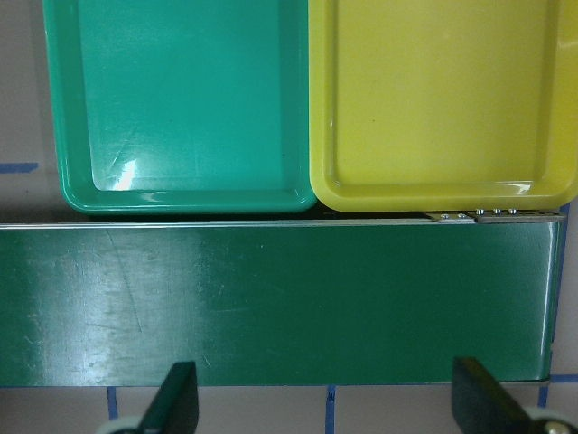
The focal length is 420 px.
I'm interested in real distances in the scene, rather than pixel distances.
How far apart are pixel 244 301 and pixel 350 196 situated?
0.140 meters

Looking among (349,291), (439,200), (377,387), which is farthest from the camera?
(377,387)

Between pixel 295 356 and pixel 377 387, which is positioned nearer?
pixel 295 356

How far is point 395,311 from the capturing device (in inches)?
14.83

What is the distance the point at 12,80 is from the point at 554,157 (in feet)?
1.760

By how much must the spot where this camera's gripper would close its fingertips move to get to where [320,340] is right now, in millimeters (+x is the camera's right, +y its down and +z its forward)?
(15, 54, 221)

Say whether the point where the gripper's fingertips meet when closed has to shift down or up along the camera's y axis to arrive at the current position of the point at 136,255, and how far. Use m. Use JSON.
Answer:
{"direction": "up", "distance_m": 0.024}

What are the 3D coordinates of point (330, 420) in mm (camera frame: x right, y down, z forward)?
(45, 230, 475)

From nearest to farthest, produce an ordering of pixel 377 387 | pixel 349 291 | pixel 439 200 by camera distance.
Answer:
pixel 349 291, pixel 439 200, pixel 377 387

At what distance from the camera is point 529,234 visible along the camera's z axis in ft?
1.195

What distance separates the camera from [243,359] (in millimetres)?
385

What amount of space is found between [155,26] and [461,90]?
0.300 metres

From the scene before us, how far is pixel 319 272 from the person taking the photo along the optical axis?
37.0 centimetres

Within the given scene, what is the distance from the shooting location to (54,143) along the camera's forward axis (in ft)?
1.383

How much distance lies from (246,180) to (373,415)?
0.299 metres

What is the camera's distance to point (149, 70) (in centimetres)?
40.7

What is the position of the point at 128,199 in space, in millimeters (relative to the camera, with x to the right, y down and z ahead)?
(-159, -17, 413)

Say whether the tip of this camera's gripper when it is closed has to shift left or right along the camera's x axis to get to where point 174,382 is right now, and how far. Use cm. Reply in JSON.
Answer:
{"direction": "left", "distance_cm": 4.7}

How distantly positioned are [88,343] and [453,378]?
346 millimetres

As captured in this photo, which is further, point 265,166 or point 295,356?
point 265,166

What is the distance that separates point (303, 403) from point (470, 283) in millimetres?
230

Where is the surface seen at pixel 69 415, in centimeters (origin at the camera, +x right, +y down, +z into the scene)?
(-25.0, 22.5, 47.4)

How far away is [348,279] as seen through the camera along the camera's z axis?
0.372 meters

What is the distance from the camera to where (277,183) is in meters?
0.425

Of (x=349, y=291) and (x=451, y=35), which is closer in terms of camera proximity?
(x=349, y=291)

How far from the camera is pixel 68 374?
39.0 cm

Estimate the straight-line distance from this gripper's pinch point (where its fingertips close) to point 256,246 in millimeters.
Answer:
213
